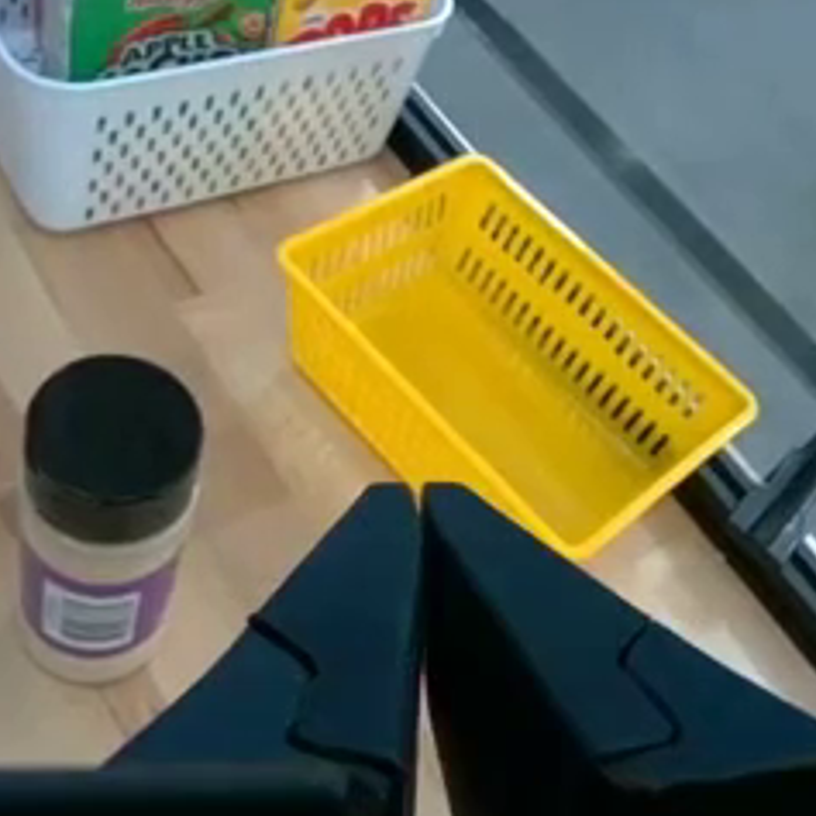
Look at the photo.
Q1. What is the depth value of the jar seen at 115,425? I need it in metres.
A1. roughly 0.280 metres

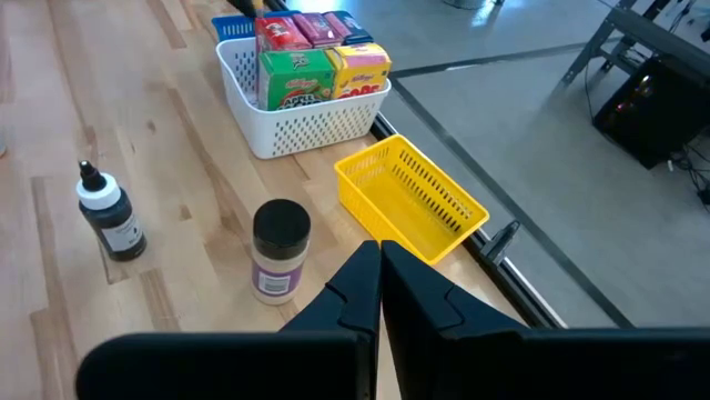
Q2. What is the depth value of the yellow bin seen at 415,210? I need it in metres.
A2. roughly 0.455 metres

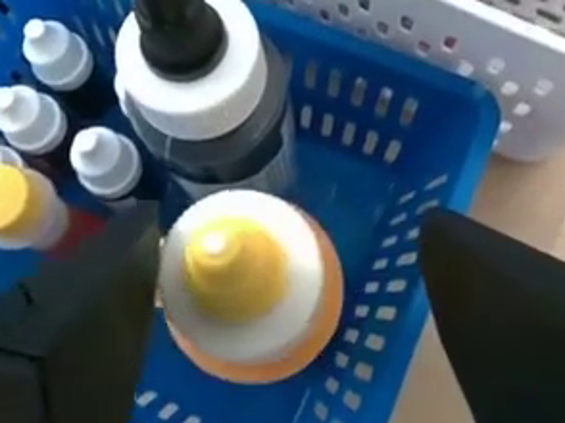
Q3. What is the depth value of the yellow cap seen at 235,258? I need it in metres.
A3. roughly 0.099 metres

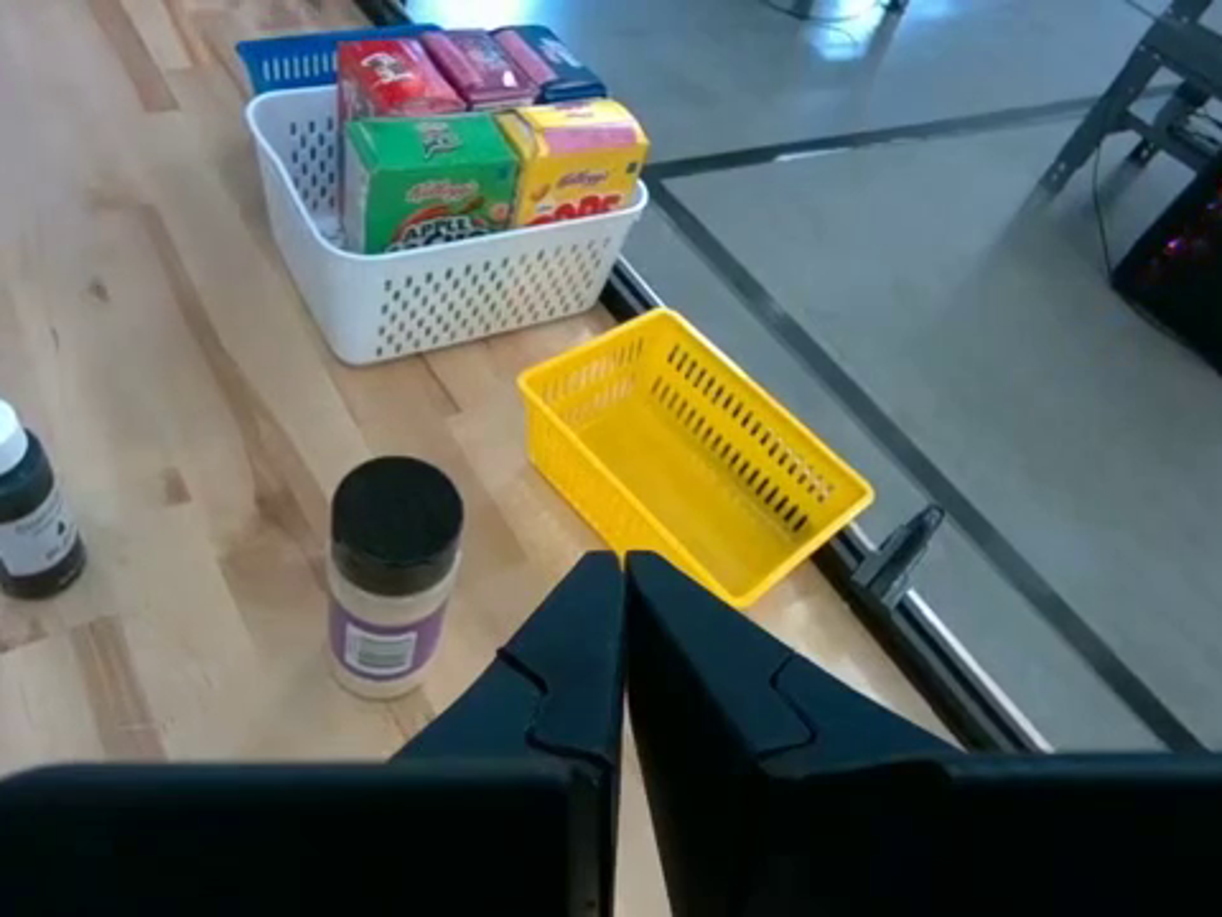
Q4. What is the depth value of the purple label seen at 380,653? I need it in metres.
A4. roughly 0.320 metres

